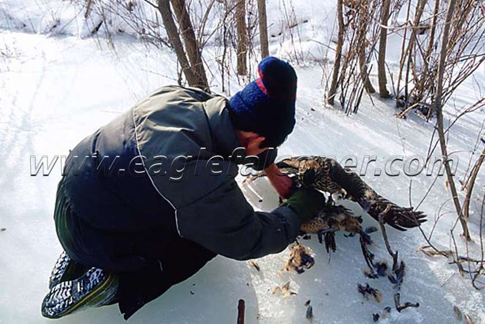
camera-to-crouching man seen at column 172, row 194 distance: 1.8 metres
less depth (the green glove seen at column 306, row 203 vs the blue knit hat seen at column 267, row 102): The blue knit hat
depth of the point at column 119, row 191: 1.9 metres
